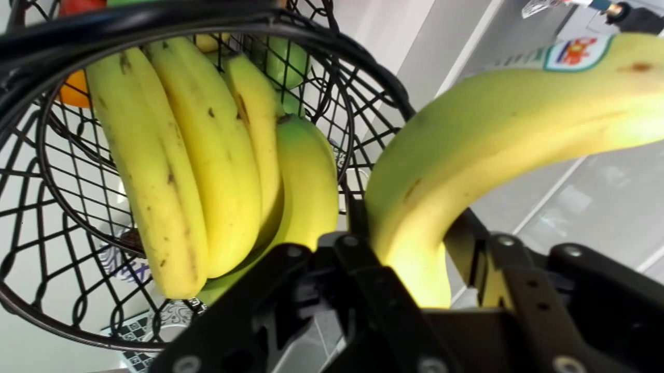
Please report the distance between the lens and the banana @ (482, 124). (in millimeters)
Roughly 126 millimeters.
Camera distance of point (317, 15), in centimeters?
Roughly 45.3 centimeters.
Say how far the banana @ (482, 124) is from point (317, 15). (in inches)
Roughly 15.0 inches.
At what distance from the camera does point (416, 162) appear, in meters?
Roughly 0.138 meters.
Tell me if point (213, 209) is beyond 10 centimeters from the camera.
Yes.
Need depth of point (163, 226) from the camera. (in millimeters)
Roughly 199 millimeters.
